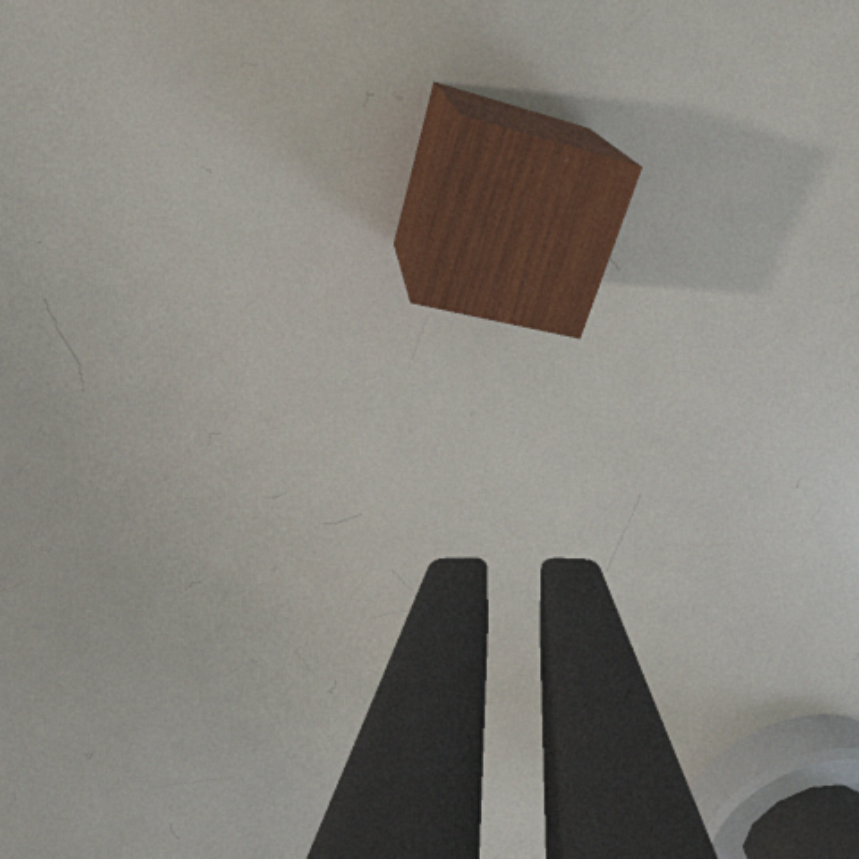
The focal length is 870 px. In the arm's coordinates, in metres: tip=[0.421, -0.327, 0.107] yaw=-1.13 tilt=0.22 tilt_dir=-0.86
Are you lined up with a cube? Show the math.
Cube: pixel (510, 213)
Going straight down, the gripper lands at: (406, 252)
Offset right in the picture ≈ 0.018 m
Offset up in the picture ≈ 0.020 m
Picture right, in the arm's axes = (cos(yaw), sin(yaw)) = (cos(-1.13), sin(-1.13)) = (0.427, -0.904)
Picture up, in the arm's axes = (-sin(yaw), cos(yaw)) = (0.904, 0.427)
Move = offset right × picture right + offset up × picture up = 0.018 × (0.427, -0.904) + 0.020 × (0.904, 0.427) = (0.026, -0.008) m
Target = tip + move = (0.421, -0.327) + (0.026, -0.008) = (0.447, -0.335) m
Distance to move = √(0.026² + (-0.008)²) = 0.027 m
Lined up (within 0.02 m)? 0.027 ≥ 0.02, so no
